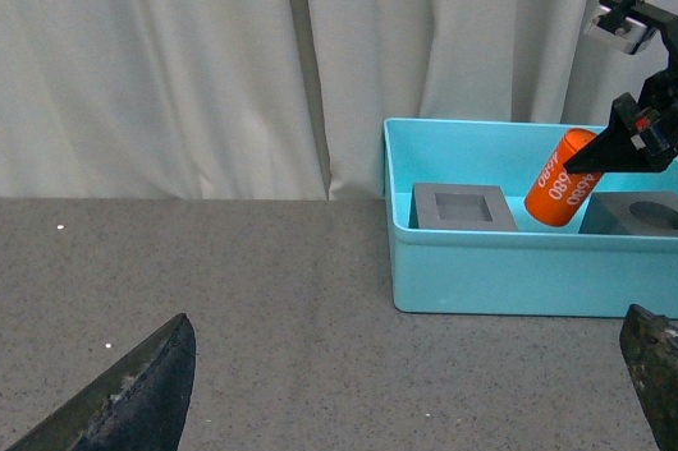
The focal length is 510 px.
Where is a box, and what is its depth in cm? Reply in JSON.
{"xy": [540, 268], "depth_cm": 44.1}
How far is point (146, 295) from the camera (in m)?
0.494
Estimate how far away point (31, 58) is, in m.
0.547
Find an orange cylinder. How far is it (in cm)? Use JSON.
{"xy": [557, 193], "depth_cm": 48.3}
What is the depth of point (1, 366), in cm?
41.6
